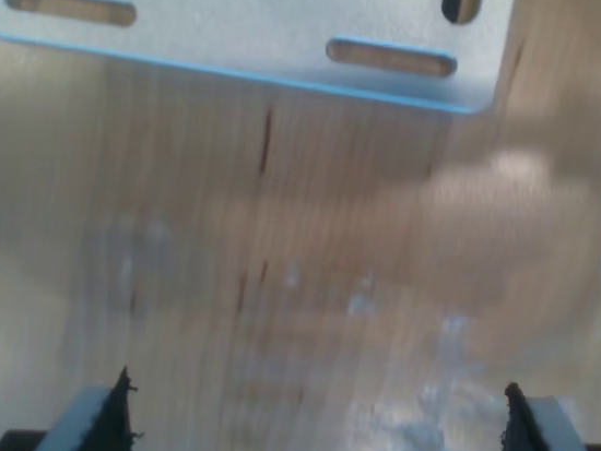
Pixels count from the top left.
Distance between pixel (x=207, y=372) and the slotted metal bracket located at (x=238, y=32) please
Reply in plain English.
Close to 87 mm.
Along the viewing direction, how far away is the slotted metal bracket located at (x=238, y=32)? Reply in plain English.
It's about 160 mm away.
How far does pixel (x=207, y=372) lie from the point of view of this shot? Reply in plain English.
It's roughly 177 mm from the lens.
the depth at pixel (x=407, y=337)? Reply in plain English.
Close to 173 mm.
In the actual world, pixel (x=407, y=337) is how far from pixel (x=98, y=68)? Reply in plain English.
About 103 mm, straight-line.
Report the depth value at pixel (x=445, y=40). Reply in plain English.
About 158 mm.
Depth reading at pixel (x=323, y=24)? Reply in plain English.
The depth is 159 mm.
